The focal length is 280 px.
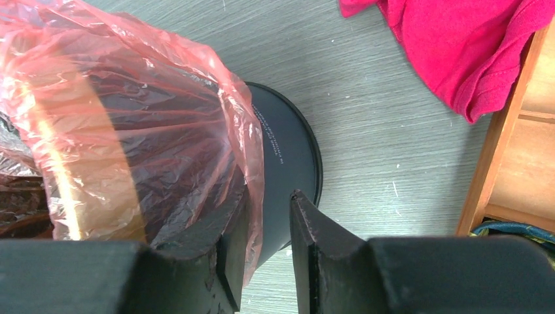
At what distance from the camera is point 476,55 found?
0.779ft

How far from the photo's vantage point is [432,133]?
0.278 metres

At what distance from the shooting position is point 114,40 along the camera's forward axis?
0.130 meters

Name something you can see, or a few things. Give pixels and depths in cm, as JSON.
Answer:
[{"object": "bag", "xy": [131, 117], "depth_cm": 12.5}]

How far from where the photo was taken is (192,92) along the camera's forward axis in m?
0.154

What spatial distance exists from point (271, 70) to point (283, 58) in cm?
1.9

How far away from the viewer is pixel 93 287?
1.21 inches

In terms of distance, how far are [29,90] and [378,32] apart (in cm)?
29.2

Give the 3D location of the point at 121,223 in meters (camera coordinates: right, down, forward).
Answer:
(-0.059, 0.024, 0.108)

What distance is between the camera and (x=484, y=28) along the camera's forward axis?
0.227m

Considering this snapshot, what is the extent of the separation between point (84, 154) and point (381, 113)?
27.1 cm

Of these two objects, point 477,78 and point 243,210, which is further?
point 477,78

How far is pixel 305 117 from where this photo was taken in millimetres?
334

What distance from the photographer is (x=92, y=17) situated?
0.130 meters

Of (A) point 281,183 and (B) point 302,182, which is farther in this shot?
(B) point 302,182

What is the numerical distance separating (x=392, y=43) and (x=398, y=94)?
52mm

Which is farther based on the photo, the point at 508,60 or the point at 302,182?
the point at 302,182

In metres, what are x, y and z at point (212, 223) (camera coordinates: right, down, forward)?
(-0.021, 0.021, 0.095)
